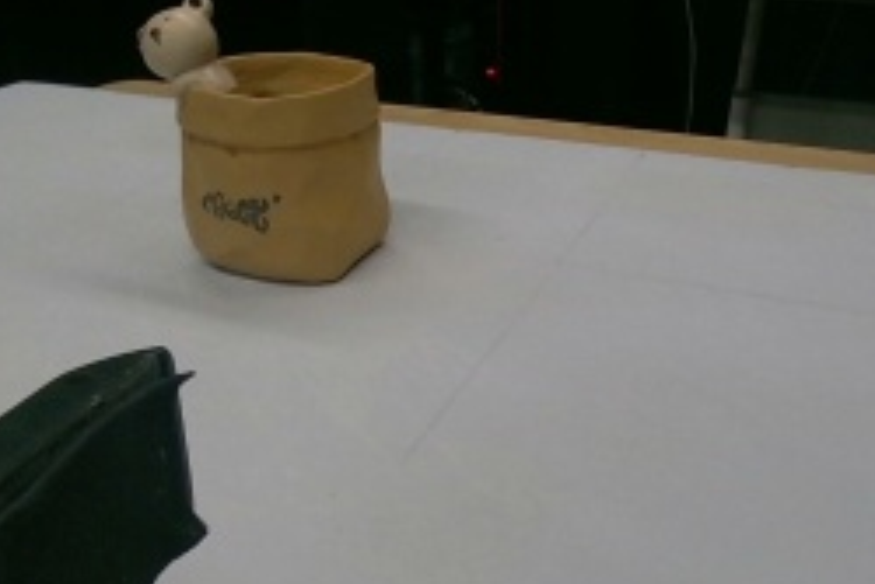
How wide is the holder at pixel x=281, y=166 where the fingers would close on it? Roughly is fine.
Somewhere near 0.08 m.
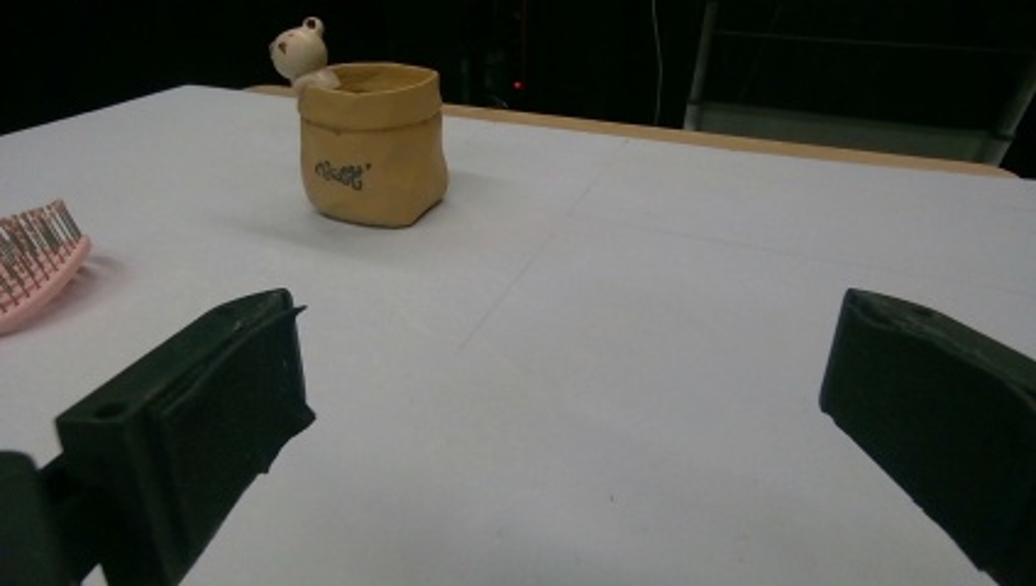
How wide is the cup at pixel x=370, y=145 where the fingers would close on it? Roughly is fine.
Somewhere near 0.08 m.
